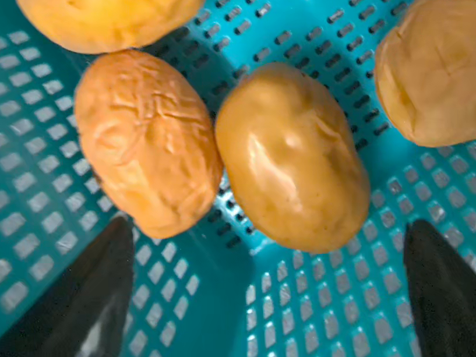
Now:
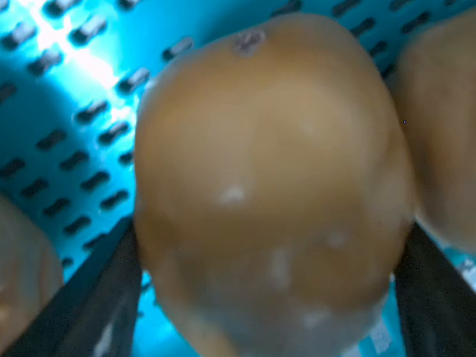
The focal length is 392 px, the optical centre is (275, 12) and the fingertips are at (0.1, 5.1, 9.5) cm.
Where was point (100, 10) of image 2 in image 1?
[246, 18]
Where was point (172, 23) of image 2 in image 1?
[278, 24]
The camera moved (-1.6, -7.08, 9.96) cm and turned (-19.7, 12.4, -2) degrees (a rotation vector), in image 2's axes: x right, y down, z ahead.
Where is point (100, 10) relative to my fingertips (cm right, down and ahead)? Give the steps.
Match in image 1: (246, 18)
Lens distortion: small
Corrected for the turn = (246, 18) rotated by (19.7, -12.4, 2) degrees = (155, -128)
Disparity in y = -128 - 10 = -138 px
Pixels from centre = -128 - 12 = -140 px
Depth = (focal length * move down - pixels from centre * move ahead) / disparity = (392 * (-7.08) - (-140) * 9.96) / (-138) = (-2775.36 - (-1394.4)) / (-138) = -1380.96 / (-138) = 10.0 cm
Right of the camera = (x - centre x) * depth / focal length = (100 - 275) * 10.0 / 392 = -4.5 cm
Down from the camera = (y - centre y) * depth / focal length = (10 - 12) * 10.0 / 392 = -0.1 cm
From the fingertips = (right, down, depth) - fingertips = (-4.5, -0.1, 10.0) - (0.1, 5.1, 9.5) = (-4.6, -5.2, 0.5) cm
Between the fingers? no
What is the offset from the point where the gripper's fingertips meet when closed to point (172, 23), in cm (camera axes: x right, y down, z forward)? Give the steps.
Match in image 1: (278, 24)
Lens distortion: small
Corrected for the turn = (278, 24) rotated by (19.7, -12.4, 2) degrees = (191, -118)
Disparity in y = -118 - 23 = -141 px
Pixels from centre = -118 - 12 = -130 px
Depth = (focal length * move down - pixels from centre * move ahead) / disparity = (392 * (-7.08) - (-130) * 9.96) / (-141) = (-2775.36 - (-1294.8)) / (-141) = -1480.56 / (-141) = 10.5 cm
Right of the camera = (x - centre x) * depth / focal length = (172 - 275) * 10.5 / 392 = -2.8 cm
Down from the camera = (y - centre y) * depth / focal length = (23 - 12) * 10.5 / 392 = 0.3 cm
From the fingertips = (right, down, depth) - fingertips = (-2.8, 0.3, 10.5) - (0.1, 5.1, 9.5) = (-2.9, -4.8, 1.0) cm
Between the fingers? no
